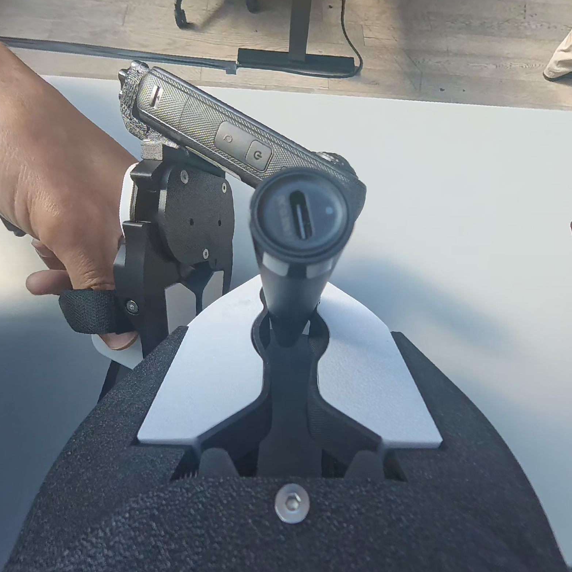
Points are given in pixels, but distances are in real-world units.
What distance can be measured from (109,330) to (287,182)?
0.420 feet

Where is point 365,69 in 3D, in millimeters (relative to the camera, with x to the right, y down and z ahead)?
(399, -1076, 1510)

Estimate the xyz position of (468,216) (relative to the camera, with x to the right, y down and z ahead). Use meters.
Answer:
(0.185, -0.070, 0.296)

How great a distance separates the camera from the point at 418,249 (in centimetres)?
27.9

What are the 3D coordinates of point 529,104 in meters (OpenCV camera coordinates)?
(1.222, -0.906, 1.488)

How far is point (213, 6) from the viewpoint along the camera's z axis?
159.2 cm

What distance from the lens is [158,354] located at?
0.08 m

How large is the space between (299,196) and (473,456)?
0.06 metres

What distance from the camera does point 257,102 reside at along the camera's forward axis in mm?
333

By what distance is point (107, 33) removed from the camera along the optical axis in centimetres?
148.2

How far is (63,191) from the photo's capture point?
0.14 metres

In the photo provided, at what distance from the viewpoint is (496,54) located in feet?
5.28

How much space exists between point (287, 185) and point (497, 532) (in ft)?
0.23

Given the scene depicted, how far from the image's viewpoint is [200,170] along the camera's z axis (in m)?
0.15

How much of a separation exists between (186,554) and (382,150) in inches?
13.92

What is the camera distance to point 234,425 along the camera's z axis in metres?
0.07

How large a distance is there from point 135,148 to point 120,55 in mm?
1590
